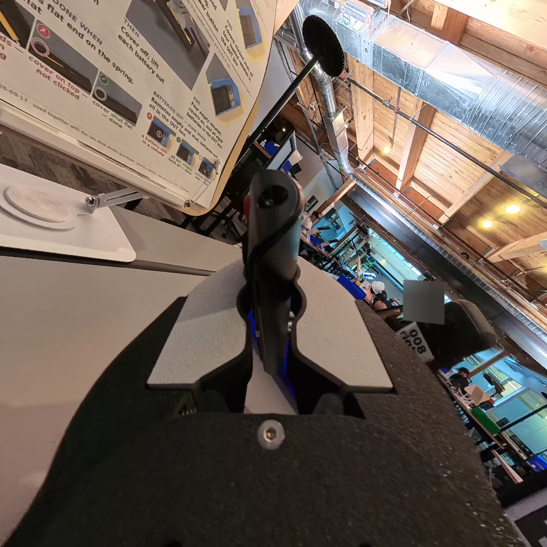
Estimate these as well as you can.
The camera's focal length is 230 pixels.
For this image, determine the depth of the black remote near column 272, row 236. about 0.080 m
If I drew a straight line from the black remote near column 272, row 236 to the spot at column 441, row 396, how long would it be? about 0.067 m
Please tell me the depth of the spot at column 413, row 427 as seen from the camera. about 0.055 m
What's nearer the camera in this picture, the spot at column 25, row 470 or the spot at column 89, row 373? the spot at column 25, row 470
